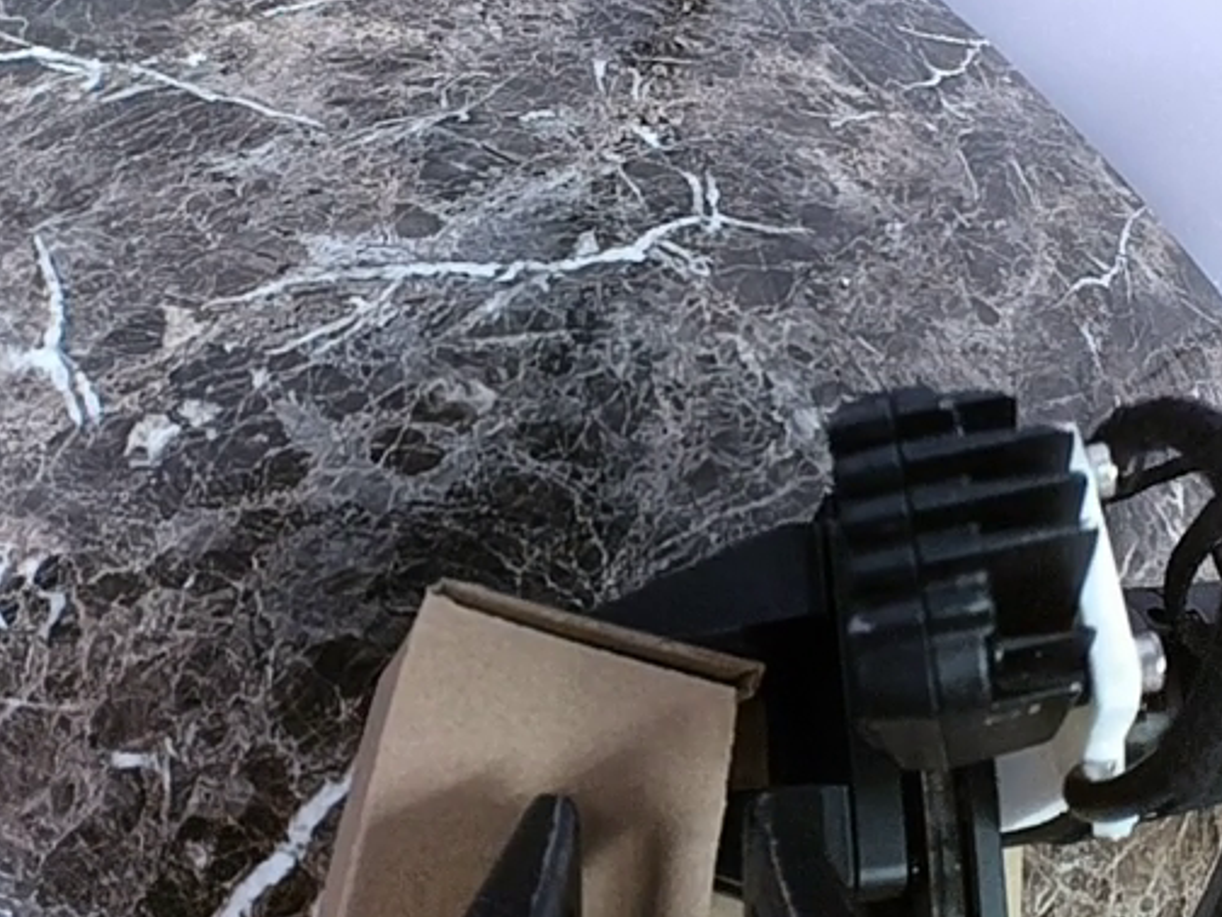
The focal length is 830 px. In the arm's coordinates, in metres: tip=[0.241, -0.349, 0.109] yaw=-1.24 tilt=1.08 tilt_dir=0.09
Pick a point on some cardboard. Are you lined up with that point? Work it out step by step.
Cardboard: at (512, 699)
Where the gripper would land if it went straight down: (632, 838)
Gap right in the image ≈ -0.018 m
Gap up in the image ≈ 0.018 m
Image right, in the arm's axes = (cos(yaw), sin(yaw)) = (cos(-1.24), sin(-1.24)) = (0.325, -0.946)
Image up, in the arm's axes = (-sin(yaw), cos(yaw)) = (0.946, 0.325)
Move = gap right × image right + gap up × image up = -0.018 × (0.325, -0.946) + 0.018 × (0.946, 0.325) = (0.011, 0.023) m
New position = tip + move = (0.241, -0.349) + (0.011, 0.023) = (0.252, -0.326) m
Length of the move = √(0.011² + 0.023²) = 0.025 m
Lined up (within 0.02 m)? 0.025 ≥ 0.02, so no
